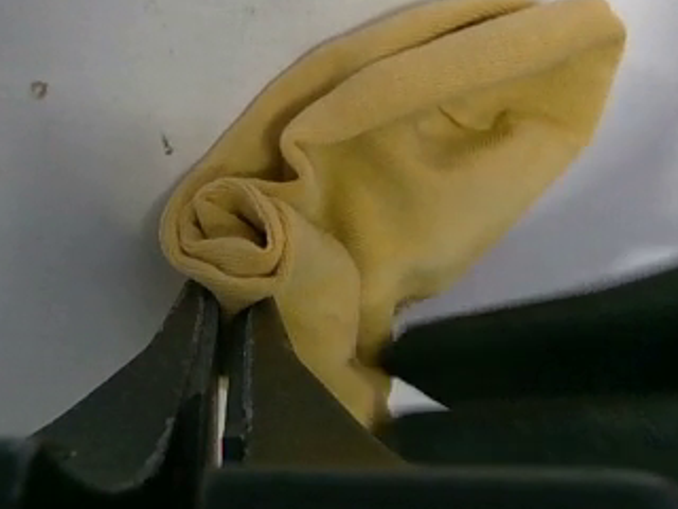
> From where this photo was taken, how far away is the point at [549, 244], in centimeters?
23.5 centimeters.
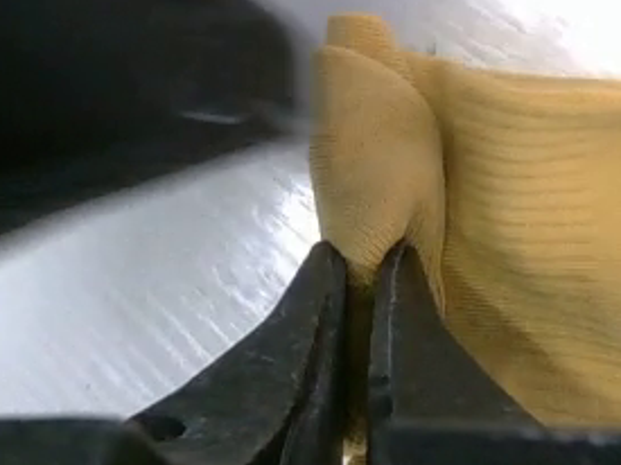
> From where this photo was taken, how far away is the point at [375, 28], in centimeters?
15.5 centimeters.
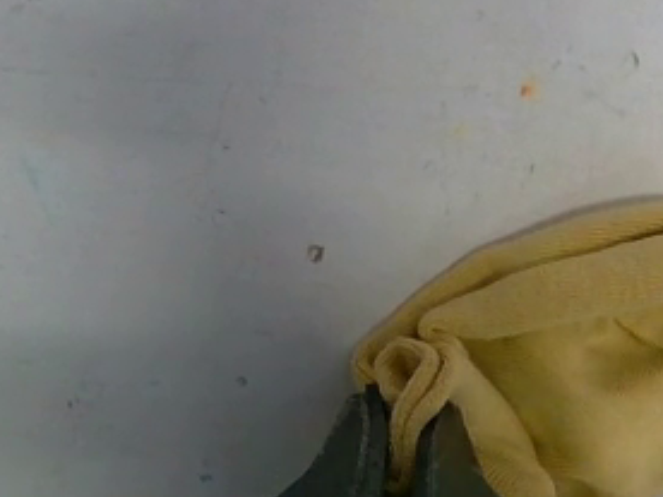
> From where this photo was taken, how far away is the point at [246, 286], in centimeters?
14.3 centimeters.
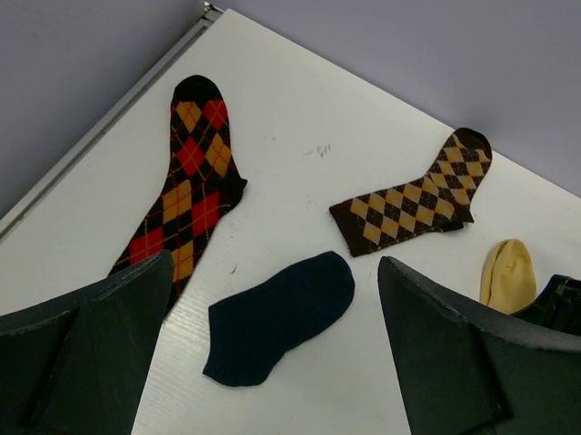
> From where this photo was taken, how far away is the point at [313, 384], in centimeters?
37.4 centimeters.
